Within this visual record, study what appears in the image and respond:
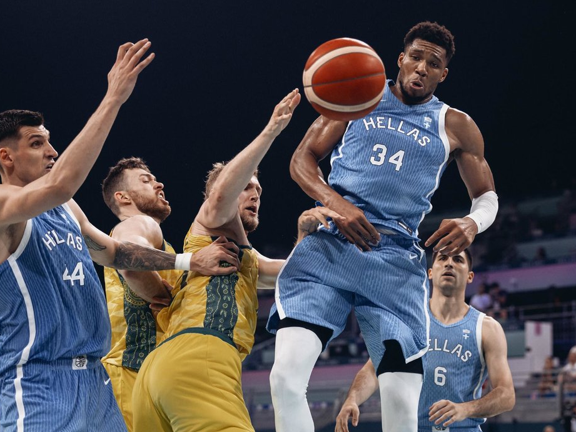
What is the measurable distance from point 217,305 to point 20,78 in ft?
55.9

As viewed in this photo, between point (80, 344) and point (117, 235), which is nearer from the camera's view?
point (80, 344)

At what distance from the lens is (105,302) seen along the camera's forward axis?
13.1ft

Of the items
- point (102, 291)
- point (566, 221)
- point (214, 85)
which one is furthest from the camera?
point (566, 221)

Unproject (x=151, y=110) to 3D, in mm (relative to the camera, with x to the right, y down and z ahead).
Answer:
(-3522, -2730, 18841)

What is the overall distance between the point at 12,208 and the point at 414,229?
2104 mm

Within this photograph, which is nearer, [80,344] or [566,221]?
[80,344]

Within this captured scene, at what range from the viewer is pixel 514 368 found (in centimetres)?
1701

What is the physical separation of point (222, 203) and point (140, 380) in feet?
3.37

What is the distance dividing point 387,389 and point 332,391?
13.5m

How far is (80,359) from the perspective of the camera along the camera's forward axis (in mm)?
3711

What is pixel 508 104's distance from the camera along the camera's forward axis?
2253cm

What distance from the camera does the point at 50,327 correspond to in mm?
3584

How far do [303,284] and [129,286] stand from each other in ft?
3.88

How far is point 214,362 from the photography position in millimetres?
3745

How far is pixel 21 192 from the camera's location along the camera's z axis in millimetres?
3274

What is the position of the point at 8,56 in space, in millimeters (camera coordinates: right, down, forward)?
(-7179, -4095, 18682)

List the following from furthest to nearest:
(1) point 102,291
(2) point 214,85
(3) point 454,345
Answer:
(2) point 214,85, (3) point 454,345, (1) point 102,291

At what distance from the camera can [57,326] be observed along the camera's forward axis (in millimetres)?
3614

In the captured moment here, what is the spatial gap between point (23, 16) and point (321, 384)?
37.2 feet

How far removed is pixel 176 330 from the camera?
156 inches

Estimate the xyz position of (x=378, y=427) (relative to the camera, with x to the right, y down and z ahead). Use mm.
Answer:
(1678, 3913, 13570)

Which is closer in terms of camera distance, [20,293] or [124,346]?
[20,293]
